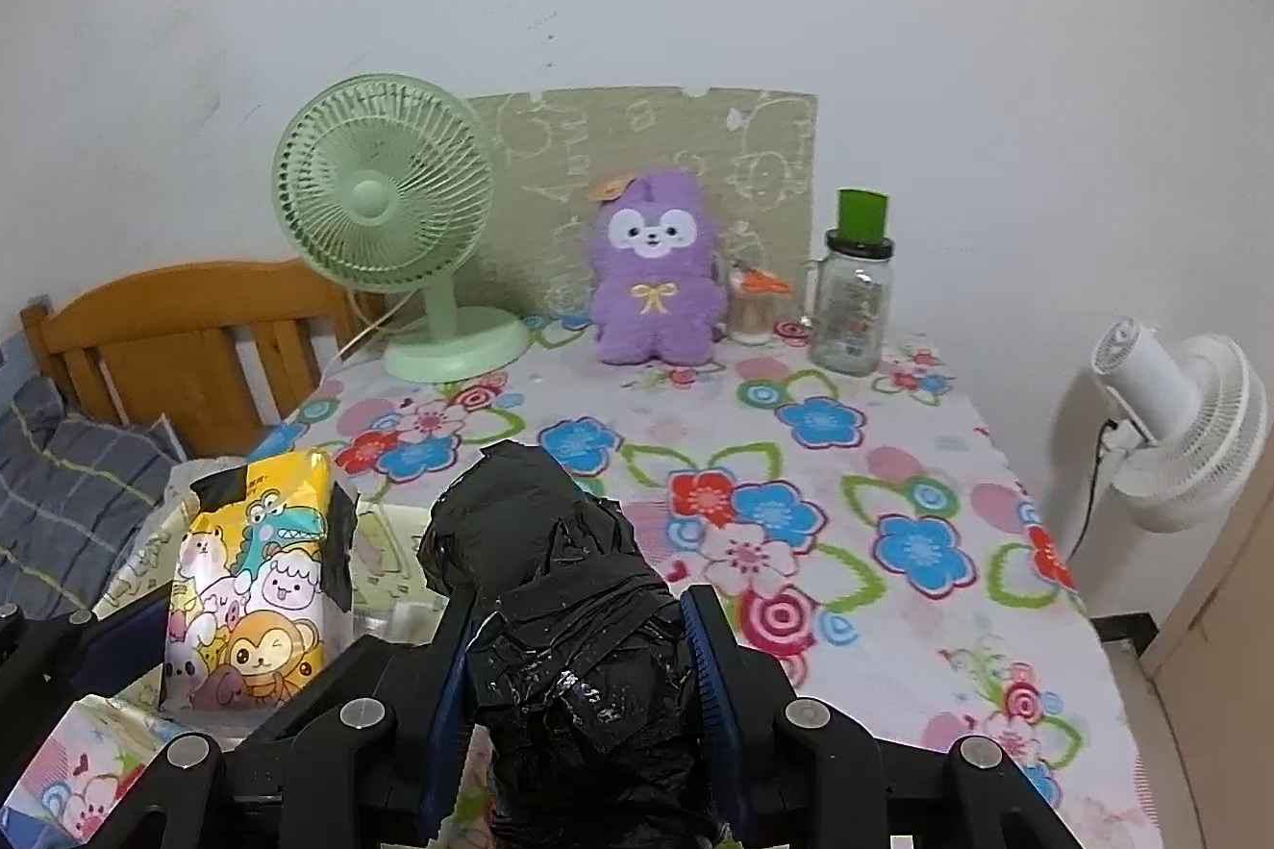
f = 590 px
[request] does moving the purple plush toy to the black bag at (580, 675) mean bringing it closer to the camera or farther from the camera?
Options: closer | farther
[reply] closer
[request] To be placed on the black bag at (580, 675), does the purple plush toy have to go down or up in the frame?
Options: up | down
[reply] down
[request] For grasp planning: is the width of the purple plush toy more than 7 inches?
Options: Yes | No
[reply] No
